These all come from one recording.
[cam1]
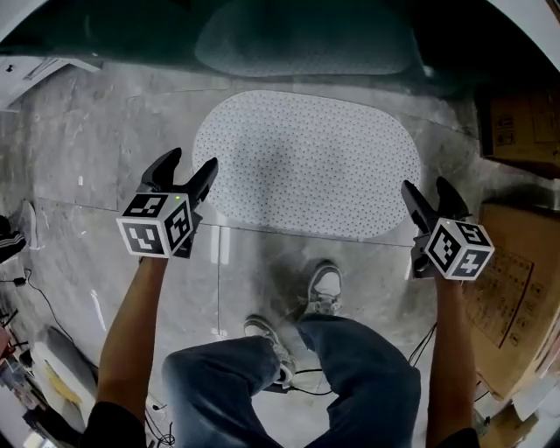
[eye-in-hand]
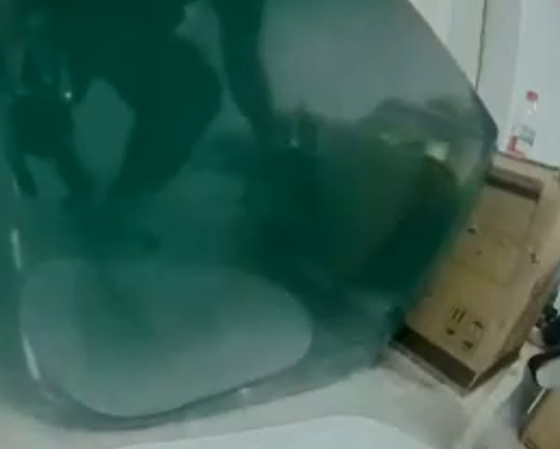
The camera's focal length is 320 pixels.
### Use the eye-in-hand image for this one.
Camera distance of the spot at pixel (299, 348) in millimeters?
471

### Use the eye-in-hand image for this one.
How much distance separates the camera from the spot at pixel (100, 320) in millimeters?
247

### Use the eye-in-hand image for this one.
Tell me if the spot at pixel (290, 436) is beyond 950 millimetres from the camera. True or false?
false

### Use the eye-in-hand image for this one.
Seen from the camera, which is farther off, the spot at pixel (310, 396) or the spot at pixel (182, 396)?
spot at pixel (310, 396)

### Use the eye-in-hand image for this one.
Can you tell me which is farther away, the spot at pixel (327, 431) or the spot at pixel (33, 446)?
spot at pixel (327, 431)

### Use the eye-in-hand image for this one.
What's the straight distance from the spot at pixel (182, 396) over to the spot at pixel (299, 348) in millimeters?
187

